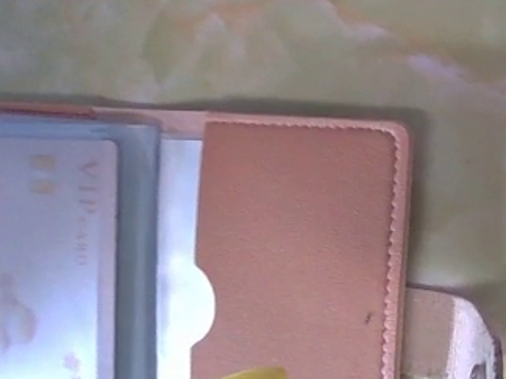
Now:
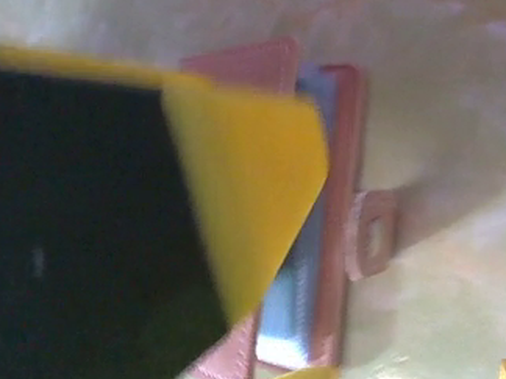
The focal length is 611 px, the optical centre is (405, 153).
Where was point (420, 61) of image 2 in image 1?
[330, 92]
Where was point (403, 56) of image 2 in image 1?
[310, 84]
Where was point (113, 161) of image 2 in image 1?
moved
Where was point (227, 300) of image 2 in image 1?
moved
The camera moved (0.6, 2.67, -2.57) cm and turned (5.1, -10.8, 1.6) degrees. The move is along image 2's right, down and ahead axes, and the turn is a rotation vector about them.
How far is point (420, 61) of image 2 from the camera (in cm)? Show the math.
Match in image 1: (330, 92)
Lens distortion: small
With the camera's turn undone = (330, 92) rotated by (-5.1, 10.8, -1.6) degrees = (445, 147)
Parallax in y = 147 - 61 = 86 px
Pixels from centre = 147 - 153 = -6 px
Depth = (focal length · move down - pixels from centre · move ahead) / parallax = (611 · 2.67 - (-6) · (-2.57)) / 86 = (1631.37 - 15.42) / 86 = 1615.95 / 86 = 18.8 cm
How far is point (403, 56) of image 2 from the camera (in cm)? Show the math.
Match in image 1: (310, 84)
Lens distortion: small
With the camera's turn undone = (310, 84) rotated by (-5.1, 10.8, -1.6) degrees = (425, 140)
Parallax in y = 140 - 56 = 84 px
Pixels from centre = 140 - 153 = -13 px
Depth = (focal length · move down - pixels from centre · move ahead) / parallax = (611 · 2.67 - (-13) · (-2.57)) / 84 = (1631.37 - 33.41) / 84 = 1597.96 / 84 = 19.0 cm
